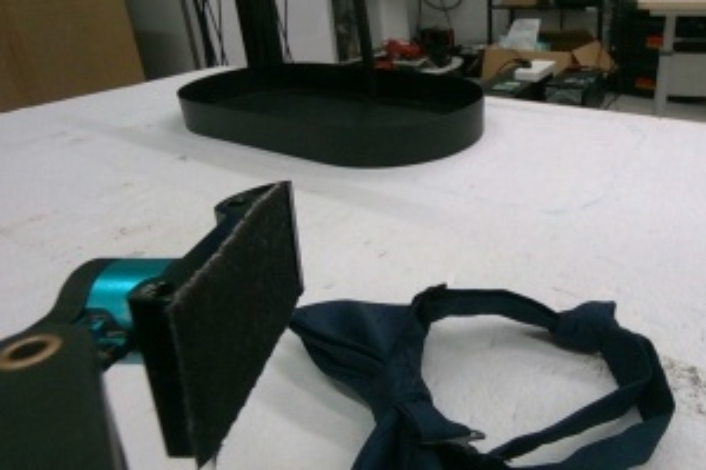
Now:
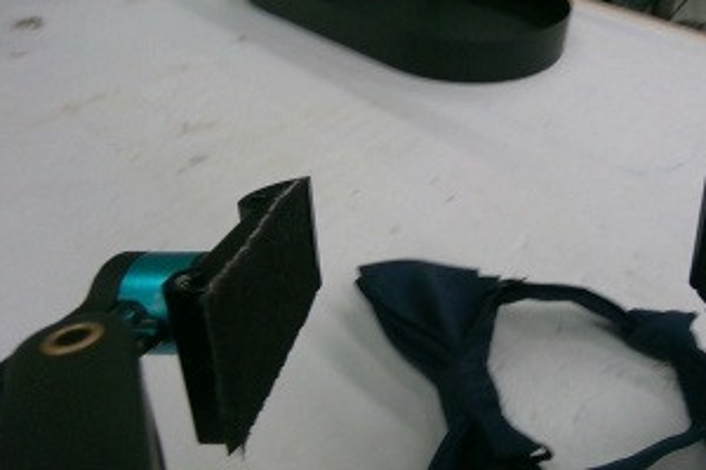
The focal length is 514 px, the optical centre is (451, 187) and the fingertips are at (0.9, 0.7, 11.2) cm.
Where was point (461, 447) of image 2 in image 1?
[388, 439]
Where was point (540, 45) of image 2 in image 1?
[462, 125]
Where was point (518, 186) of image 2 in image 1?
[447, 236]
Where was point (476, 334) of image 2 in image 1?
[404, 341]
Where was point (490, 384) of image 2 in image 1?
[419, 382]
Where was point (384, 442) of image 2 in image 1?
[317, 463]
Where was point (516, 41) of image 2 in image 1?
[439, 120]
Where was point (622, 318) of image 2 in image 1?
[547, 317]
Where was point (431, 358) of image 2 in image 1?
[361, 373]
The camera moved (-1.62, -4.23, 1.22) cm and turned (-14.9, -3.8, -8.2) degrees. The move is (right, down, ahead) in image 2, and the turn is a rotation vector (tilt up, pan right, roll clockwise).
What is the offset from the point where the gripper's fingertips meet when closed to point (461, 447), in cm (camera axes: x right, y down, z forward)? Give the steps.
In image 1: (388, 439)
Lens distortion: small
Corrected for the turn = (388, 439) rotated by (14.9, 3.8, 8.2) degrees = (403, 280)
Disparity in y = 280 - 447 = -167 px
Pixels from centre = 280 - 187 = 93 px
Depth = (focal length · move down - pixels from centre · move ahead) / disparity = (514 · (-4.23) - 93 · 1.22) / (-167) = (-2174.22 - 113.46) / (-167) = -2287.68 / (-167) = 13.7 cm
Right of the camera = (x - centre x) · depth / focal length = (461 - 451) · 13.7 / 514 = 0.3 cm
Down from the camera = (y - centre y) · depth / focal length = (447 - 187) · 13.7 / 514 = 6.9 cm
Offset = (right, down, depth) - fingertips = (0.3, 6.9, 13.7) - (0.9, 0.7, 11.2) = (-0.6, 6.2, 2.5) cm
Between the fingers? no
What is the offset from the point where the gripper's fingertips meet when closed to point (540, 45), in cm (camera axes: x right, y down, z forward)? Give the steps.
In image 1: (462, 125)
Lens distortion: small
Corrected for the turn = (462, 125) rotated by (14.9, 3.8, 8.2) degrees = (518, -14)
Disparity in y = -14 - 45 = -59 px
Pixels from centre = -14 - 187 = -201 px
Depth = (focal length · move down - pixels from centre · move ahead) / disparity = (514 · (-4.23) - (-201) · 1.22) / (-59) = (-2174.22 - (-245.22)) / (-59) = -1929 / (-59) = 32.7 cm
Right of the camera = (x - centre x) · depth / focal length = (540 - 451) · 32.7 / 514 = 5.7 cm
Down from the camera = (y - centre y) · depth / focal length = (45 - 187) · 32.7 / 514 = -9.0 cm
Offset = (right, down, depth) - fingertips = (5.7, -9.0, 32.7) - (0.9, 0.7, 11.2) = (4.8, -9.7, 21.5) cm
Between the fingers? no
